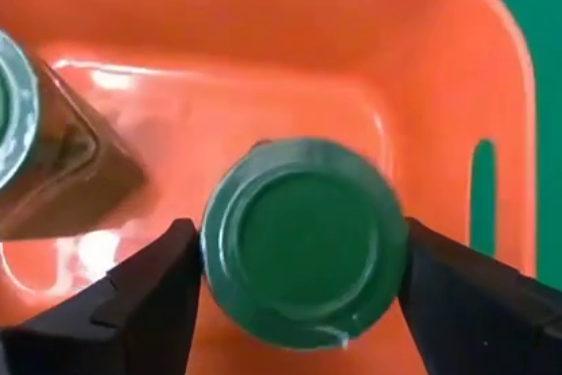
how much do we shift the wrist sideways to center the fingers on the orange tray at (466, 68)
right: 6.7 centimetres

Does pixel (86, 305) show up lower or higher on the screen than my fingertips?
lower

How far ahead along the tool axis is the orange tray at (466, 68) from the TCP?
~6.5 centimetres

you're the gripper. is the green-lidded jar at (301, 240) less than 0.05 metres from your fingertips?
yes

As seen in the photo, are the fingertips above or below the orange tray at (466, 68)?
below

